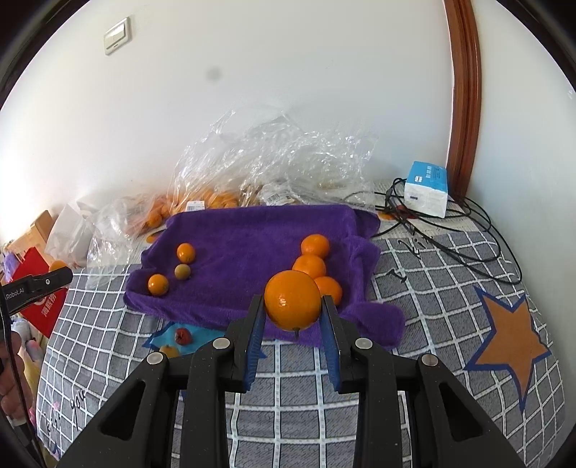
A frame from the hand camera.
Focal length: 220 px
nearer of the red fruit at (183,336) and the towel at (245,238): red fruit
sensor-to-pixel (269,331) distance (m): 0.229
nearer item, the tissue box at (427,189) vs pixel (263,162): tissue box at (427,189)
the small orange at (169,349) camera depth (m): 0.213
pixel (462,359)/the greenish fruit at (182,271) farther from lens: greenish fruit at (182,271)
viewer distance to pixel (166,105) (m): 0.373
farthest of pixel (462,325) and pixel (123,276): pixel (123,276)
depth to pixel (317,60) (m): 0.331
